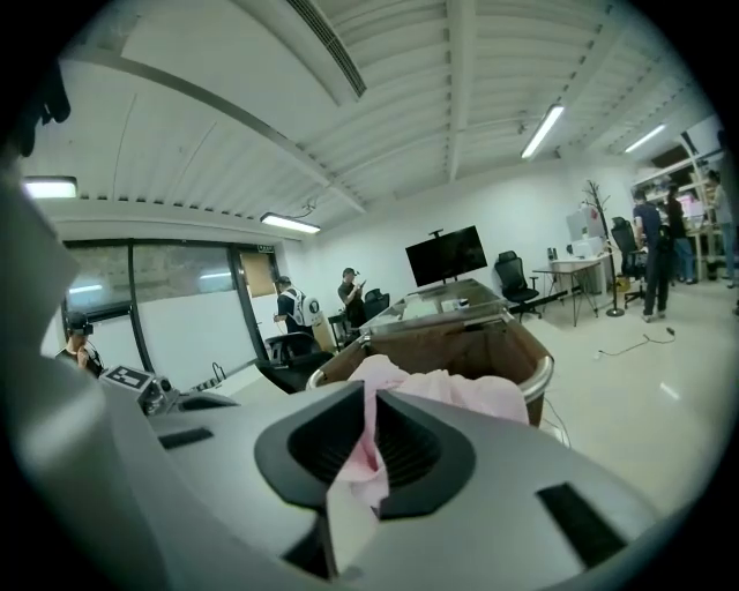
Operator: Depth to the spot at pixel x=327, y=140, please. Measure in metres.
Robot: 1.547
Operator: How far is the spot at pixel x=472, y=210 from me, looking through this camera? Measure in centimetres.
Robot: 277.8
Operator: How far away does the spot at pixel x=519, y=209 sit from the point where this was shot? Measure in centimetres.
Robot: 244.8
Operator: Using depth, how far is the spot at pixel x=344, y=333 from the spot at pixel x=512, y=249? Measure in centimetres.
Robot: 362.4
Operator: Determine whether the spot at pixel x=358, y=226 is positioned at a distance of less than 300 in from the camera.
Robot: Yes
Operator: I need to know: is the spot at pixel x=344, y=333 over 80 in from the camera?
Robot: Yes
